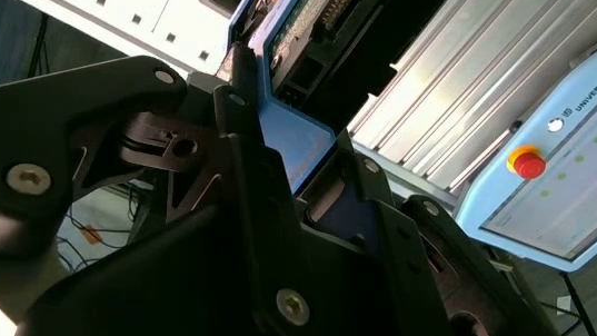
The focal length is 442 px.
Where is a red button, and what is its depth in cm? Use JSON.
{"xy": [527, 164], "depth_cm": 47.5}
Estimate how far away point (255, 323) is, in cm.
6.7
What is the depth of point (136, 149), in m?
0.106
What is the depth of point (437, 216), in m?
0.119
